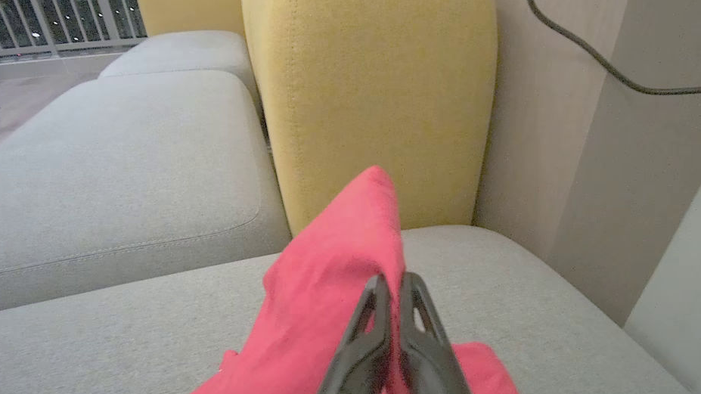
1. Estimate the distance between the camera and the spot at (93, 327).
approximately 13.7 inches
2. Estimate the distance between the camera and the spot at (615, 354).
approximately 10.8 inches
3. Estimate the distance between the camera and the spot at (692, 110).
approximately 14.8 inches
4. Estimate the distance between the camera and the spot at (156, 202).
approximately 23.4 inches
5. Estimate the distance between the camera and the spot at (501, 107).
approximately 19.6 inches
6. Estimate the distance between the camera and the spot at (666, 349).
approximately 19.6 inches
